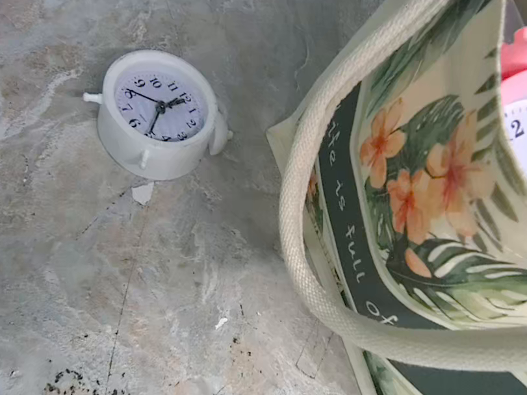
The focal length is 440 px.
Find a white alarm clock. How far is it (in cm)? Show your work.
Location: (162, 122)
Opposite edges: (101, 141), (210, 87)
Apparent size = sqrt((210 - 101)^2 + (141 - 87)^2) = 122 px
Actual size ≈ 9.3 cm
Depth = focal length * actual size / apparent size = 440 * 9.3 / 122 = 33.5 cm
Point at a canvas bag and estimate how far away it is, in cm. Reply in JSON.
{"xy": [509, 328], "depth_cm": 18.3}
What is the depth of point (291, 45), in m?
0.47
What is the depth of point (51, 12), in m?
0.36
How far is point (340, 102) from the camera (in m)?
0.26
